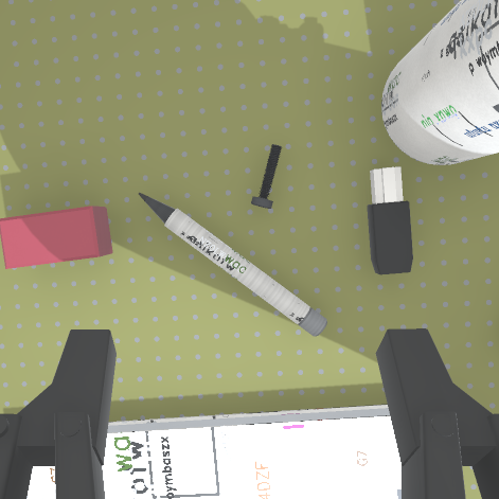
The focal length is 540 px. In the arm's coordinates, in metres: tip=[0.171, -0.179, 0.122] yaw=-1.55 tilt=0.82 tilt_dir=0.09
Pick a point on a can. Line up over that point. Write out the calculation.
Can: at (468, 85)
Going straight down, the gripper lands at: (245, 285)
Error right in the image ≈ 0.061 m
Error up in the image ≈ 0.068 m
Image right, in the arm's axes = (cos(yaw), sin(yaw)) = (cos(-1.55), sin(-1.55)) = (0.021, -1.000)
Image up, in the arm's axes = (-sin(yaw), cos(yaw)) = (1.000, 0.021)
Move = error right × image right + error up × image up = 0.061 × (0.021, -1.000) + 0.068 × (1.000, 0.021) = (0.069, -0.060) m
Target = tip + move = (0.171, -0.179) + (0.069, -0.060) = (0.240, -0.239) m
Length of the move = √(0.069² + (-0.060)²) = 0.091 m
Lined up before moving (within 0.02 m)? 0.091 ≥ 0.02, so no
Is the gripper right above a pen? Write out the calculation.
Pen: at (238, 267)
Going straight down, the gripper lands at: (245, 285)
Error right in the image ≈ -0.003 m
Error up in the image ≈ 0.009 m
Image right, in the arm's axes = (cos(yaw), sin(yaw)) = (cos(-1.55), sin(-1.55)) = (0.021, -1.000)
Image up, in the arm's axes = (-sin(yaw), cos(yaw)) = (1.000, 0.021)
Move = error right × image right + error up × image up = -0.003 × (0.021, -1.000) + 0.009 × (1.000, 0.021) = (0.009, 0.003) m
Target = tip + move = (0.171, -0.179) + (0.009, 0.003) = (0.180, -0.176) m
Length of the move = √(0.009² + 0.003²) = 0.009 m
Lined up (within 0.02 m)? 0.009 < 0.02, so yes
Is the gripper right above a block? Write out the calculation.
Block: at (55, 236)
Going straight down, the gripper lands at: (245, 285)
Error right in the image ≈ -0.081 m
Error up in the image ≈ 0.023 m
Image right, in the arm's axes = (cos(yaw), sin(yaw)) = (cos(-1.55), sin(-1.55)) = (0.021, -1.000)
Image up, in the arm's axes = (-sin(yaw), cos(yaw)) = (1.000, 0.021)
Move = error right × image right + error up × image up = -0.081 × (0.021, -1.000) + 0.023 × (1.000, 0.021) = (0.021, 0.081) m
Target = tip + move = (0.171, -0.179) + (0.021, 0.081) = (0.192, -0.098) m
Length of the move = √(0.021² + 0.081²) = 0.084 m
Lined up (within 0.02 m)? 0.084 ≥ 0.02, so no
